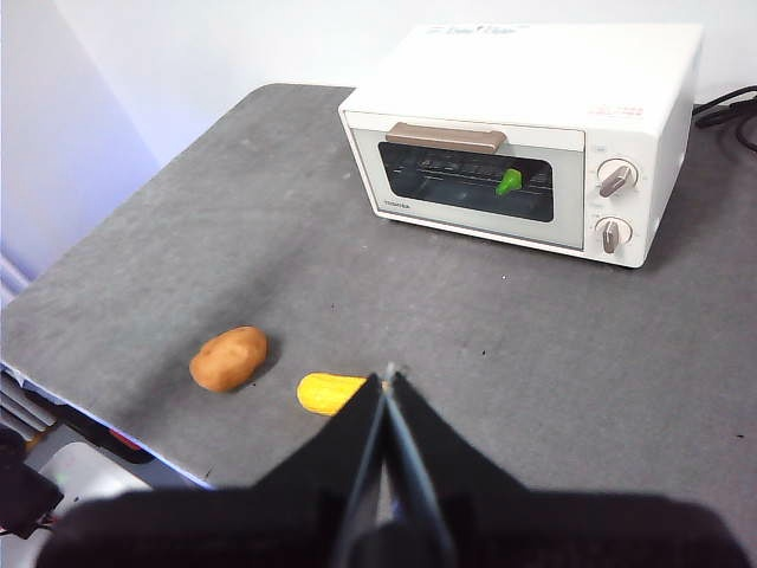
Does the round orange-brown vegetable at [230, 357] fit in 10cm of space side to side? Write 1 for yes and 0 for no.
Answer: 1
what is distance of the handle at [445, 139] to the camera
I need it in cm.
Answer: 56.5cm
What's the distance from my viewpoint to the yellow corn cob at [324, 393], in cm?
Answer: 57.2cm
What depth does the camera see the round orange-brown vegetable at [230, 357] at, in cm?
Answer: 62.3cm
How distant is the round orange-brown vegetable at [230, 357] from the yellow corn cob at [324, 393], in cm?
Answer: 13.1cm
